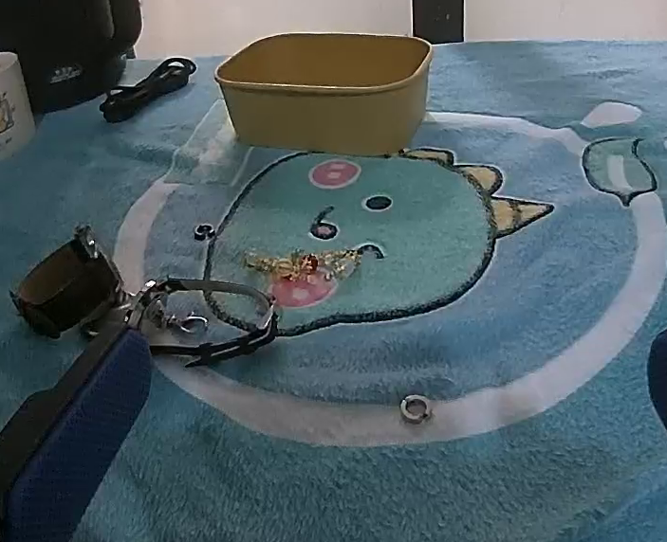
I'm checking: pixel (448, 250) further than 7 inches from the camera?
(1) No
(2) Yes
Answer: (2) Yes
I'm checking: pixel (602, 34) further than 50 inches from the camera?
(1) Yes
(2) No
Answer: (1) Yes
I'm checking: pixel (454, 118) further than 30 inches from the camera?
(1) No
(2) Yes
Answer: (1) No
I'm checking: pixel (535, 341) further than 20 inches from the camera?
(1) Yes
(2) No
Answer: (2) No
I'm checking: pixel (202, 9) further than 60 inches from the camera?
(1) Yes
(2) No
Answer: (1) Yes
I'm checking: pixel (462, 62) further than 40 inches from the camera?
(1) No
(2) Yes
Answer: (1) No
